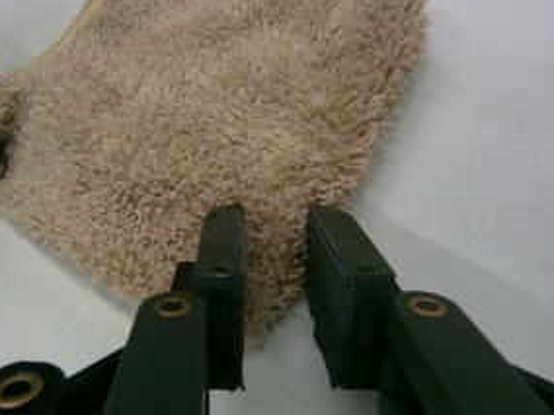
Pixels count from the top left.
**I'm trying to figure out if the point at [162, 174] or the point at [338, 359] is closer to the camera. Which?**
the point at [338, 359]

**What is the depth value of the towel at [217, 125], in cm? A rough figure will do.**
About 12 centimetres.

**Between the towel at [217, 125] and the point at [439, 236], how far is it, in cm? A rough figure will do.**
Straight line: 7 centimetres.

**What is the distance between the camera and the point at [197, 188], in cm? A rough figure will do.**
Roughly 11 centimetres.

